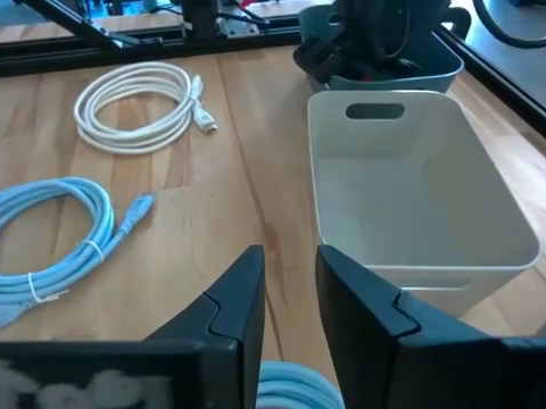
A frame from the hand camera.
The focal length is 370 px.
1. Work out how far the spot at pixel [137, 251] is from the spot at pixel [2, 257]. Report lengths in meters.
about 0.118 m
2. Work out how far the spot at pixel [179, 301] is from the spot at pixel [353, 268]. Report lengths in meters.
about 0.233 m
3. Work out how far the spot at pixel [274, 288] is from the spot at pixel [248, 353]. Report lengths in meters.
about 0.242 m
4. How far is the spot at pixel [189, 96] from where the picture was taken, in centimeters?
about 46.1 cm
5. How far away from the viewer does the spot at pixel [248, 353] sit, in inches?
about 2.6 in
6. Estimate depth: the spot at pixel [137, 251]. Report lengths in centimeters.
about 32.6 cm
